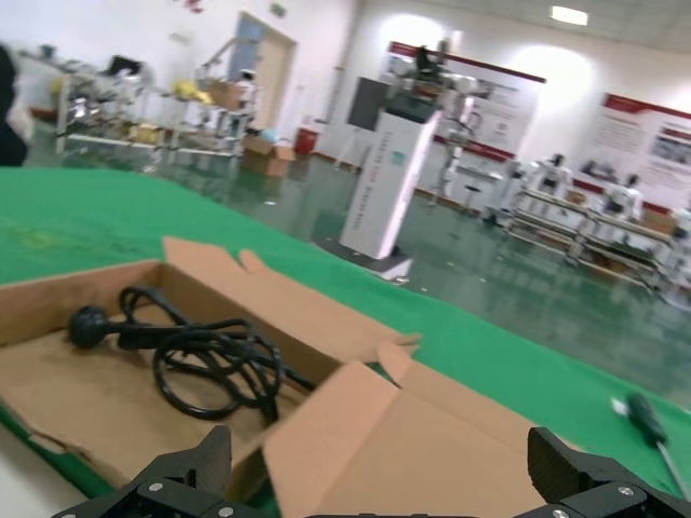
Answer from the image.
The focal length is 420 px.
distance camera the point at <207, 251> 0.56 meters
What depth does the camera see the point at <68, 327> at? 0.36 meters
how far away is the point at <339, 44> from the camera in this shot 6.72 meters
How far back from the lens is the point at <577, 188>? 6.00 meters
Which is nearest the camera out of the point at <249, 71> and the point at <315, 412>? the point at <315, 412>
Estimate the distance between the camera and the point at <591, 152>. 5.87 meters
What distance separates the point at <68, 327> from the point at <315, 412>? 0.23 meters
